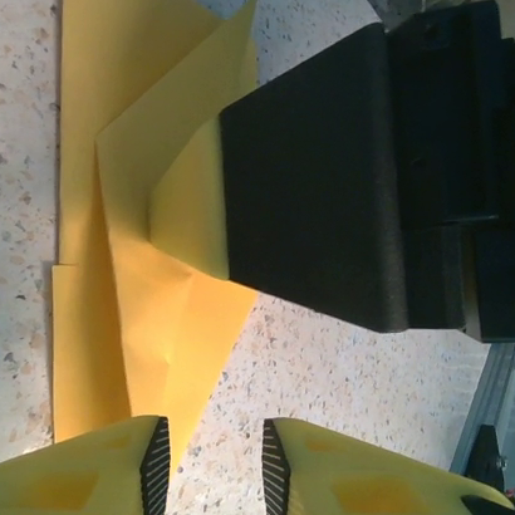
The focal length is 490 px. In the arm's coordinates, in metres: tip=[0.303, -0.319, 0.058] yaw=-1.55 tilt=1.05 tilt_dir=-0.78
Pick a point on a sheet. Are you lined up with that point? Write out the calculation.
Sheet: at (122, 274)
Going straight down, the gripper lands at: (70, 417)
Offset right in the picture ≈ 0.014 m
Offset up in the picture ≈ 0.038 m
Picture right, in the arm's axes = (cos(yaw), sin(yaw)) = (cos(-1.55), sin(-1.55)) = (0.021, -1.000)
Picture up, in the arm's axes = (-sin(yaw), cos(yaw)) = (1.000, 0.021)
Move = offset right * picture right + offset up * picture up = 0.014 * (0.021, -1.000) + 0.038 * (1.000, 0.021) = (0.038, -0.013) m
Goal = tip + move = (0.303, -0.319) + (0.038, -0.013) = (0.341, -0.332) m
Length of the move = sqrt(0.038^2 + (-0.013)^2) = 0.040 m
Lined up (within 0.02 m)? 0.040 >= 0.02, so no
